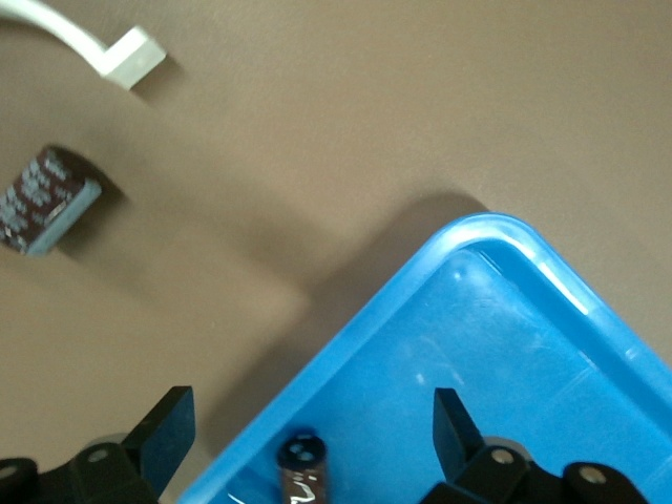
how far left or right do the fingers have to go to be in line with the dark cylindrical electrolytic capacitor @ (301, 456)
1.1 cm left.
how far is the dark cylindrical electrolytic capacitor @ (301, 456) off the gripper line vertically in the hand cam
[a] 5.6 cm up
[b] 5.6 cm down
b
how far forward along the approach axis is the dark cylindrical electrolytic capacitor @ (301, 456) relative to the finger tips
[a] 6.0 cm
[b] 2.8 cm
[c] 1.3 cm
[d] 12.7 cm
a
